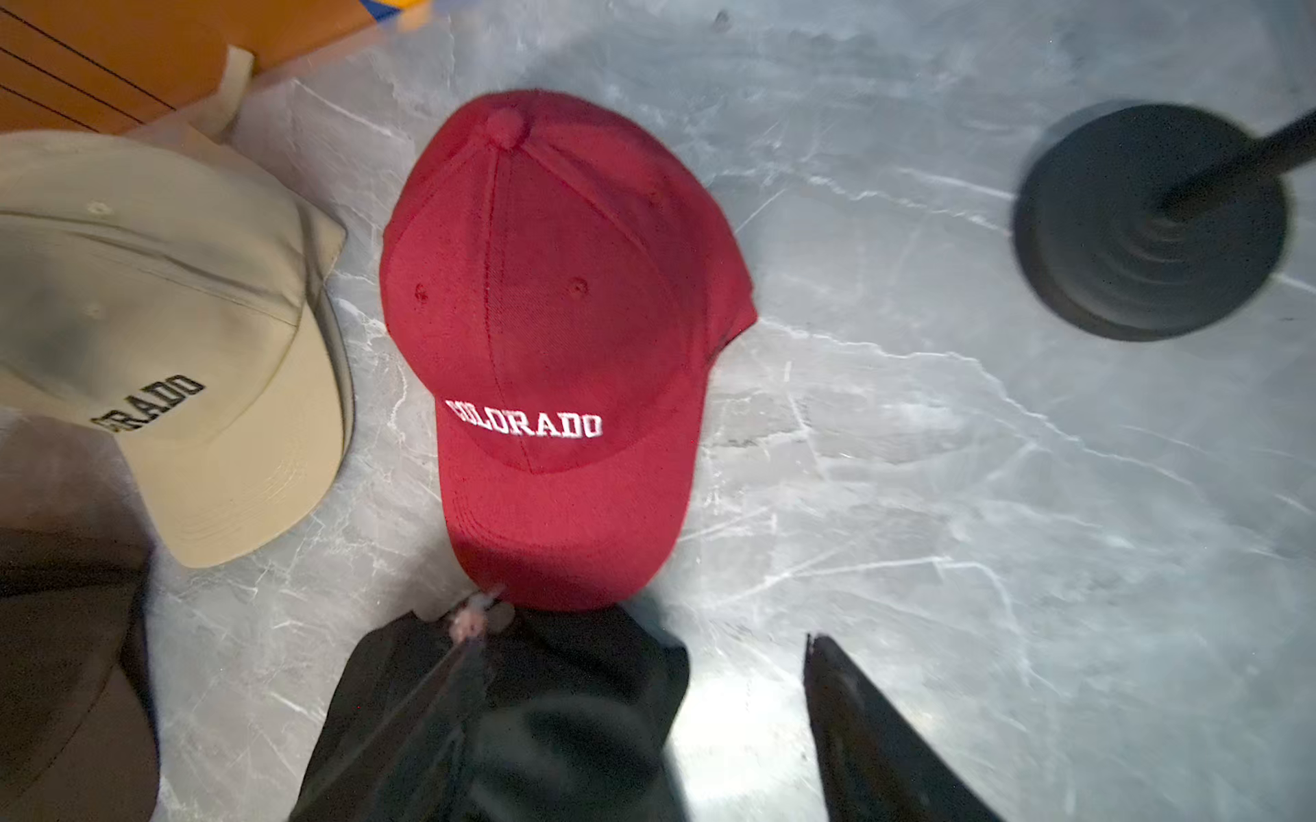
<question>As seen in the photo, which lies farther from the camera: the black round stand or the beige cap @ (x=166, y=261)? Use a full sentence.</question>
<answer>As for the black round stand and the beige cap @ (x=166, y=261), the farther away is the beige cap.</answer>
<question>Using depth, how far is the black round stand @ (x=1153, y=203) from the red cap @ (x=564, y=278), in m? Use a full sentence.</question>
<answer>The straight-line distance between the black round stand @ (x=1153, y=203) and the red cap @ (x=564, y=278) is 0.291 m.</answer>
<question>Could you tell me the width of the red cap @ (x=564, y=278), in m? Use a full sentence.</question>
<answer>The width of the red cap @ (x=564, y=278) is 0.171 m.</answer>
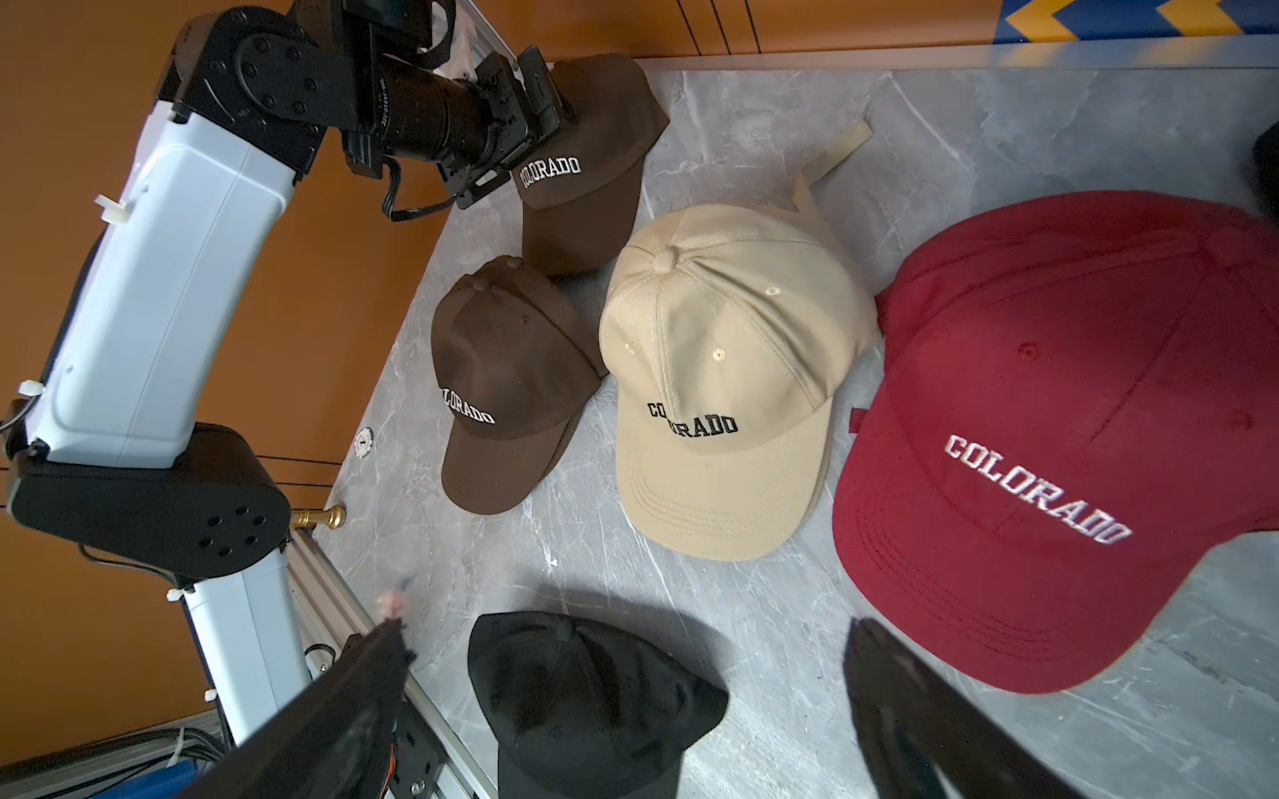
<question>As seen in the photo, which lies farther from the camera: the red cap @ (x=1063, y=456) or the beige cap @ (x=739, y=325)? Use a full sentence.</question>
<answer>As for the red cap @ (x=1063, y=456) and the beige cap @ (x=739, y=325), the farther away is the beige cap.</answer>
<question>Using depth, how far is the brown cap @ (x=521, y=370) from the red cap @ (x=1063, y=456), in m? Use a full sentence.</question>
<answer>The straight-line distance between the brown cap @ (x=521, y=370) and the red cap @ (x=1063, y=456) is 0.353 m.</answer>
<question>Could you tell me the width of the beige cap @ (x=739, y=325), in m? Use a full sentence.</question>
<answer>The width of the beige cap @ (x=739, y=325) is 0.175 m.</answer>
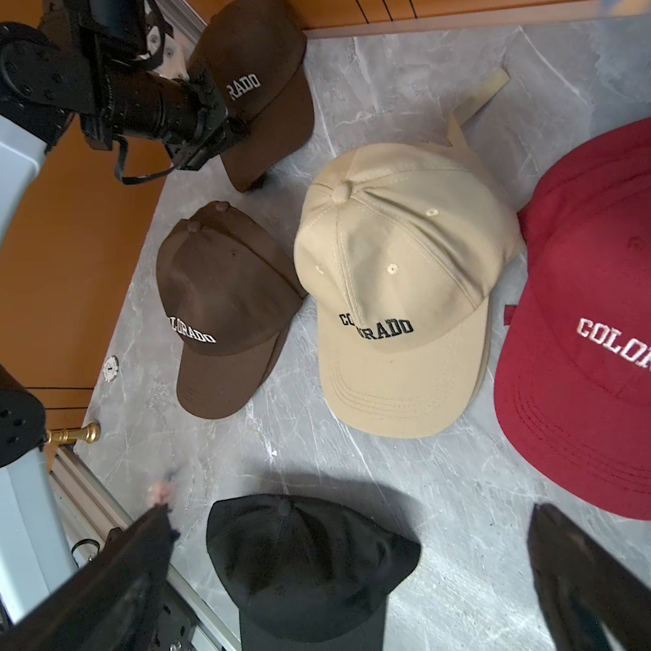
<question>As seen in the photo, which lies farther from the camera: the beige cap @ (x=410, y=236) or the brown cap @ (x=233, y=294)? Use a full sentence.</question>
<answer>As for the beige cap @ (x=410, y=236) and the brown cap @ (x=233, y=294), the farther away is the brown cap.</answer>
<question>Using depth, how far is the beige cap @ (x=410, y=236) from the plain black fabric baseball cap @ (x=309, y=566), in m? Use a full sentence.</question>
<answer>The straight-line distance between the beige cap @ (x=410, y=236) and the plain black fabric baseball cap @ (x=309, y=566) is 0.275 m.</answer>
